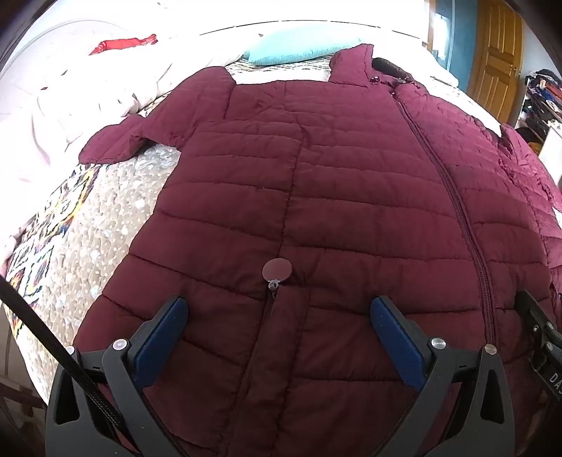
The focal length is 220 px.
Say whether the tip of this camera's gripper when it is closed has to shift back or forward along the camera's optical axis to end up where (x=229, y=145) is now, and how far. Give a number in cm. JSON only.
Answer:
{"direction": "forward", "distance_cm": 4.8}

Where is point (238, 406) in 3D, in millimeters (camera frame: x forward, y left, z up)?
(74, 18, -77)

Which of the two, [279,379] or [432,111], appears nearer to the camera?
[279,379]

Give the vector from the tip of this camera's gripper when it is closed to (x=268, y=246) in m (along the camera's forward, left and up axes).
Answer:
(-0.006, 0.006, 0.028)

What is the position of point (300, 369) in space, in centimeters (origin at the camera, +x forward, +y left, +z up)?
(8.4, -1.0, -6.1)

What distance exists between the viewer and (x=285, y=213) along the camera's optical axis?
13.6cm

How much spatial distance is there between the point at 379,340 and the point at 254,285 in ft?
0.230

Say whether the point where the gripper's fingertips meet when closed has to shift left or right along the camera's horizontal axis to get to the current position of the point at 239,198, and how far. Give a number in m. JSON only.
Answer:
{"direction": "left", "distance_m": 0.027}

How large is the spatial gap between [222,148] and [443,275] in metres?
0.193

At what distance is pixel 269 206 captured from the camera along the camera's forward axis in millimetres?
139

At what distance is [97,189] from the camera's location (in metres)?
0.211

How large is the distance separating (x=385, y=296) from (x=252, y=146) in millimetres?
155

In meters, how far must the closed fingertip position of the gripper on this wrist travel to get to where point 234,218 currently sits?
0.053

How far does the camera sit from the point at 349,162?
162mm

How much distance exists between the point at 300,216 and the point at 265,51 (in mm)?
698

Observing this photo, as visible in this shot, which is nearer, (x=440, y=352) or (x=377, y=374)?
(x=440, y=352)

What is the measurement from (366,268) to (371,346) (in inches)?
1.65

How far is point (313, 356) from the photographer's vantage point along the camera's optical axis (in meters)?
0.087

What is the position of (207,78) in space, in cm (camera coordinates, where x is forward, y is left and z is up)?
(23.0, 9.9, 21.7)

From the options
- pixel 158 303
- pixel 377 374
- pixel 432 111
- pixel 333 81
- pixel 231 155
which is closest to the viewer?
pixel 377 374

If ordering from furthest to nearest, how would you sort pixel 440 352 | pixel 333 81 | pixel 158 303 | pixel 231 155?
pixel 333 81 > pixel 231 155 > pixel 158 303 > pixel 440 352

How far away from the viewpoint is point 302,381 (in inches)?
3.17

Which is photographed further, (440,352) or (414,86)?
(414,86)

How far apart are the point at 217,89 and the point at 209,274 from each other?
0.780ft

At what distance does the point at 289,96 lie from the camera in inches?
10.31

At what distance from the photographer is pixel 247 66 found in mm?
612

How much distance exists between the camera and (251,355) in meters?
0.089
